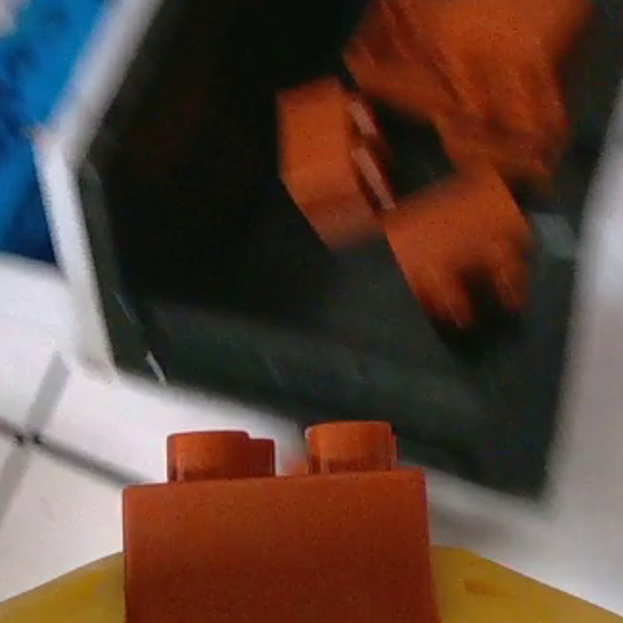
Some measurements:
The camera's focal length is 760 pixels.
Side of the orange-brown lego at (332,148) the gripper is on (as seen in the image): left
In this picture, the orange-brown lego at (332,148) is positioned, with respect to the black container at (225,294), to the right.
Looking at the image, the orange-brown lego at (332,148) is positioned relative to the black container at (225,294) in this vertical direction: up.
